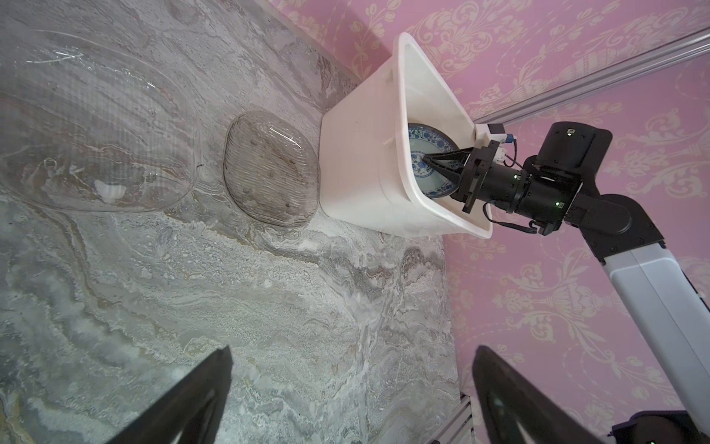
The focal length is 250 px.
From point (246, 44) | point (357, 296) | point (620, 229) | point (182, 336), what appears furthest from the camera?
point (357, 296)

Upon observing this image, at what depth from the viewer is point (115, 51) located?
0.244 meters

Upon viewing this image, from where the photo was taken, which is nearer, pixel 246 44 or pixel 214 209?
pixel 214 209

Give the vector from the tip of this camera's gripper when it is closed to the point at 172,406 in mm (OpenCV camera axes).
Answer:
(-47, -4, -28)

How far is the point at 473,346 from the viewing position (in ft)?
2.342

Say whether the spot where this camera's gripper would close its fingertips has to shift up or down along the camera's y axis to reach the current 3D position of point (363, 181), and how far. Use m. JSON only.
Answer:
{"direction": "up", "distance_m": 0.096}

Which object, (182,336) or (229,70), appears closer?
(182,336)

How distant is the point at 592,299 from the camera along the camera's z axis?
56.6 cm

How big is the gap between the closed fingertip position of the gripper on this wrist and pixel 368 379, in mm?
388

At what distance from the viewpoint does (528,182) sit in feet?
1.129

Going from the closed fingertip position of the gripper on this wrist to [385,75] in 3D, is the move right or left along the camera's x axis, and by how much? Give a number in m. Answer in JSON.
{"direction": "right", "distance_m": 0.044}

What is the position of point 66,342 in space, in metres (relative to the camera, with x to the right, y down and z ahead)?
(-0.221, 0.090, 0.192)

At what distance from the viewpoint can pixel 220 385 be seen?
8.8 cm

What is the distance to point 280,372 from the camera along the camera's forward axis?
1.024 ft

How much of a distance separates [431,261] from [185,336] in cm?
56.8

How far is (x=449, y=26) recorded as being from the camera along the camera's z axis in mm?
473

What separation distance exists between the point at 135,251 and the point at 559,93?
0.893m

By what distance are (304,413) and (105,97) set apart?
1.298 ft

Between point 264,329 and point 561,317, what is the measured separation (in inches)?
26.92

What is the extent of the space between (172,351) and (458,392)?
0.694m

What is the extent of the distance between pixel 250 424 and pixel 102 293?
0.643 feet

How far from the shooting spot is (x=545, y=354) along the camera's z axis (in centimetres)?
60.8

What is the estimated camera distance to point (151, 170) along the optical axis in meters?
0.250

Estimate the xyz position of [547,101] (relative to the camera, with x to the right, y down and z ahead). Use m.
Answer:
(0.511, -0.284, 0.651)

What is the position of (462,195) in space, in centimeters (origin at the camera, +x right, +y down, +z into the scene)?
(17.2, -3.2, 39.1)

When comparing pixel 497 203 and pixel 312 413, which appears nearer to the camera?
pixel 312 413

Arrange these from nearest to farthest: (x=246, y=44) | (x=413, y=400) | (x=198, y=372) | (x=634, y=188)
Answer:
(x=198, y=372) < (x=246, y=44) < (x=413, y=400) < (x=634, y=188)
